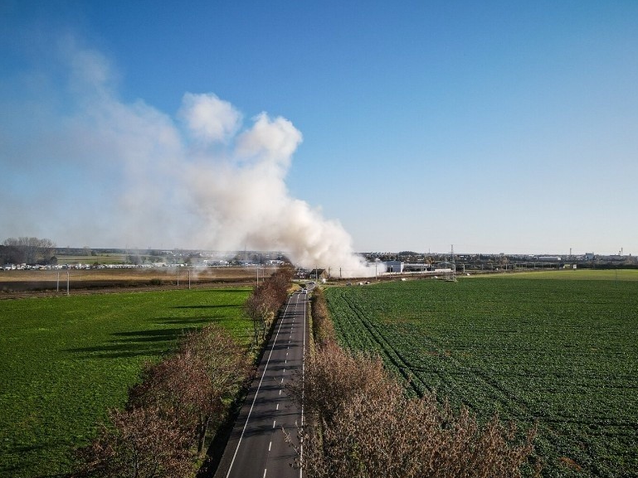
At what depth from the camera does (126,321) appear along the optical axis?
67995 mm

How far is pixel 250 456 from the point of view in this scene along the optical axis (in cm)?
2473

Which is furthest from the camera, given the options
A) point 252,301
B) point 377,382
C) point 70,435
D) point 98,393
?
point 252,301

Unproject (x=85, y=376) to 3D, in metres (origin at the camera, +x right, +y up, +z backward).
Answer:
(-21.87, -12.99, -39.26)

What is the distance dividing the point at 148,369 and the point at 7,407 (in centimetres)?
1620

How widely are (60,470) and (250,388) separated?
15.6 metres

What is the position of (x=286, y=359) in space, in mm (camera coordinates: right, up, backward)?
(-3467, -13131, -44688)

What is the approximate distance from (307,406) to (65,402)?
20324 millimetres

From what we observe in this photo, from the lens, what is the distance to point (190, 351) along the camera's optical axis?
2720 cm

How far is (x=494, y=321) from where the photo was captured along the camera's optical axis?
69.2m

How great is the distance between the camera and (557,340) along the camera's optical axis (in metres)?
55.3

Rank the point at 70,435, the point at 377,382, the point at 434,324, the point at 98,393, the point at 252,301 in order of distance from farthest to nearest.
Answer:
the point at 434,324 > the point at 252,301 > the point at 98,393 > the point at 70,435 > the point at 377,382

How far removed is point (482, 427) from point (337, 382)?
11912mm

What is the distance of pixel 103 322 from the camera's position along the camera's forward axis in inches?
2662

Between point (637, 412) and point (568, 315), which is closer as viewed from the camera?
point (637, 412)

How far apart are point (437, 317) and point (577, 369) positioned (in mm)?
31131

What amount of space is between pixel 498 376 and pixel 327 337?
17406 mm

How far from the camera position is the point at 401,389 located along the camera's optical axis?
2149 centimetres

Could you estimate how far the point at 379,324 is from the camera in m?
66.8

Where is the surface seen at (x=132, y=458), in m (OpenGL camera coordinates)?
(-7.61, -9.00, -17.05)

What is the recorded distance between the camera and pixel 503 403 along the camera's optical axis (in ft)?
106

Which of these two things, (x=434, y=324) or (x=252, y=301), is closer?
(x=252, y=301)
